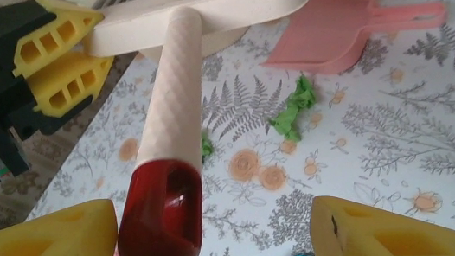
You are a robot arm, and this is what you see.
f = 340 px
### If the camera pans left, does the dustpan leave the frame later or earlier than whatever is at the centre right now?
earlier

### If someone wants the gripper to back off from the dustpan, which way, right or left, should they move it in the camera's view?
left

